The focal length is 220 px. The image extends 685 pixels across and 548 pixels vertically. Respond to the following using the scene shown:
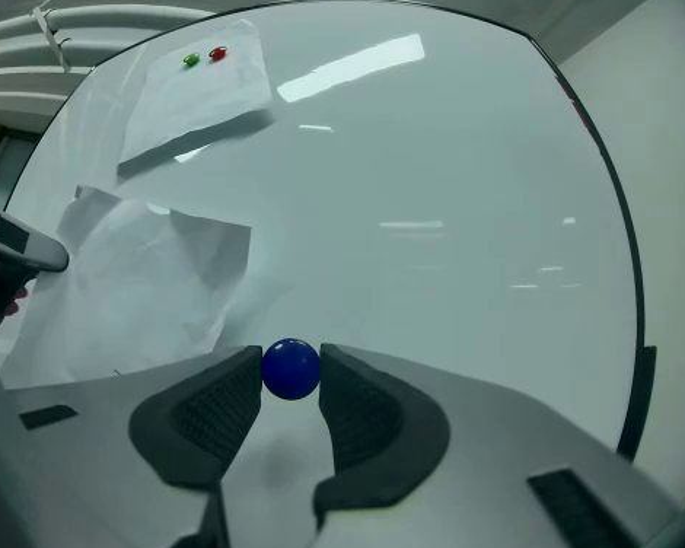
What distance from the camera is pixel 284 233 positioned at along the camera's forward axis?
15.1cm

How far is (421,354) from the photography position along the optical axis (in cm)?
14.1

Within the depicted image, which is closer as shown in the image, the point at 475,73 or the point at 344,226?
the point at 344,226

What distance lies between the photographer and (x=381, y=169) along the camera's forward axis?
164 mm

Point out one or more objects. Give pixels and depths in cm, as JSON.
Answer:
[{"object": "small blue ball magnet", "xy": [292, 370], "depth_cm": 10.4}]

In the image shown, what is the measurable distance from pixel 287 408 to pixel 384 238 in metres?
0.129

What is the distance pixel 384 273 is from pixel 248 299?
92 millimetres

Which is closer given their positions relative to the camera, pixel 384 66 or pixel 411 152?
pixel 411 152

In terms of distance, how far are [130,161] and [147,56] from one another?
0.354 m

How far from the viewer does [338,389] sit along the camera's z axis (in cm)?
9.7

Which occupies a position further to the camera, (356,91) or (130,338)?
(356,91)

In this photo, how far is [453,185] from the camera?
165 mm

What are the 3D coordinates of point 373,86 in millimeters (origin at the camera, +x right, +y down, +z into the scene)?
(42, -191, 183)

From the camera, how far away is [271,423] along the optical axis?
0.128 metres

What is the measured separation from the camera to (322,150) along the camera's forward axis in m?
0.165

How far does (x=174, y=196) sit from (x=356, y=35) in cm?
32.3

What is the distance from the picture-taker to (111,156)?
158mm

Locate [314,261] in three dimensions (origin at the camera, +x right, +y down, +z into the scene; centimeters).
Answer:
(-1.9, -0.8, 14.8)
